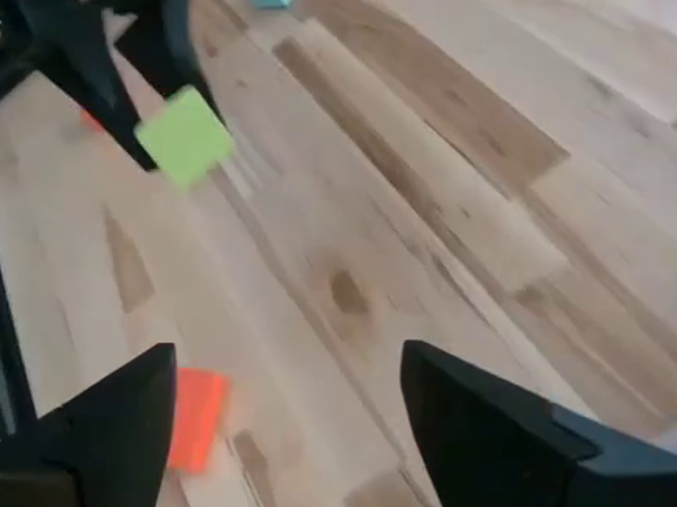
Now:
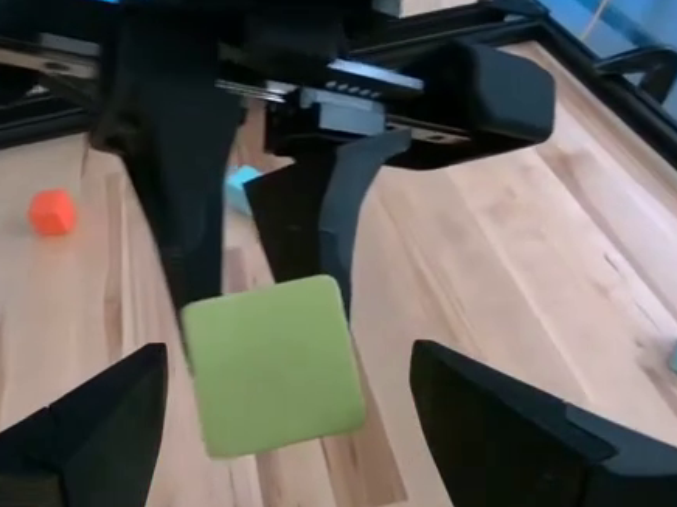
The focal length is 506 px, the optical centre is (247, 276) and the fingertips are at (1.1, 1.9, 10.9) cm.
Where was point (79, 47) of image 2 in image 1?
out of view
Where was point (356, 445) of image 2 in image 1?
[493, 136]
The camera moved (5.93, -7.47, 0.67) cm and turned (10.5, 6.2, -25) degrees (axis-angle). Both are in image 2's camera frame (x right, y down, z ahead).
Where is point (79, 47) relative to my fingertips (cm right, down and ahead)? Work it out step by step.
Match in image 1: out of view, so can't triangulate
Depth by eye ≈ 13.4 cm
Right of the camera = (x - centre x) · depth / focal length = (79 - 247) · 13.4 / 506 = -4.4 cm
Down from the camera = (y - centre y) · depth / focal length = (47 - 276) · 13.4 / 506 = -6.1 cm
From the fingertips = (right, down, depth) - fingertips = (-4.4, -6.1, 13.4) - (1.1, 1.9, 10.9) = (-5.5, -8.0, 2.5) cm
Between the fingers? no
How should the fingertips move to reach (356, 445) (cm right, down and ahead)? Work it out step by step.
Match in image 1: (493, 136)
Lens distortion: small
With the camera's turn undone = (493, 136) rotated by (-10.5, -6.2, 25) degrees = (441, 331)
Shift in y = 331 - 445 = -114 px
Pixels from centre = 331 - 276 = 55 px
Depth = (focal length · move down - pixels from centre · move ahead) / shift = (506 · (-7.47) - 55 · 0.67) / (-114) = (-3779.82 - 36.85) / (-114) = -3816.67 / (-114) = 33.5 cm
Right of the camera = (x - centre x) · depth / focal length = (356 - 247) · 33.5 / 506 = 7.2 cm
Down from the camera = (y - centre y) · depth / focal length = (445 - 276) · 33.5 / 506 = 11.2 cm
From the fingertips = (right, down, depth) - fingertips = (7.2, 11.2, 33.5) - (1.1, 1.9, 10.9) = (6.1, 9.3, 22.6) cm
Between the fingers? no
